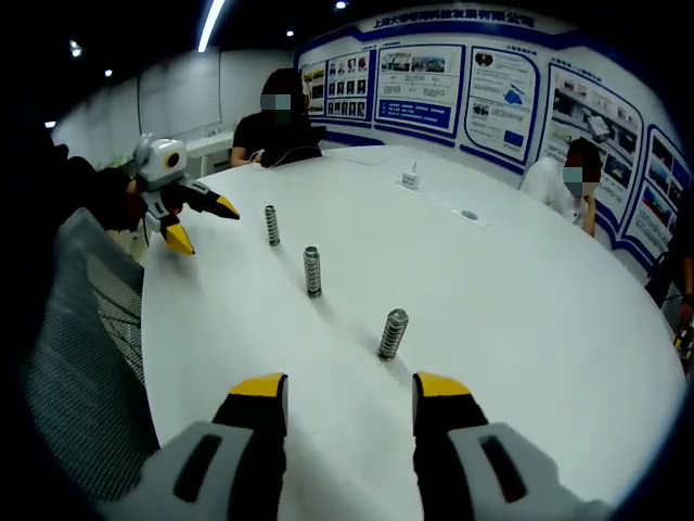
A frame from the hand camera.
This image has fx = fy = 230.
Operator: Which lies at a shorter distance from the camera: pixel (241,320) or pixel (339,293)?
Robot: pixel (241,320)
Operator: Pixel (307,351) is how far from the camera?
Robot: roughly 191 mm
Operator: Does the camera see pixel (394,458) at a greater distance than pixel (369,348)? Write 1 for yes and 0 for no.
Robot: 0
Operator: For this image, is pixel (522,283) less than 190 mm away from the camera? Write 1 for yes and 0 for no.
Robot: 0
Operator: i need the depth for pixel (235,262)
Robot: roughly 281 mm
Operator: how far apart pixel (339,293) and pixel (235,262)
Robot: roughly 151 mm
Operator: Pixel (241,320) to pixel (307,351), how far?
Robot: roughly 78 mm
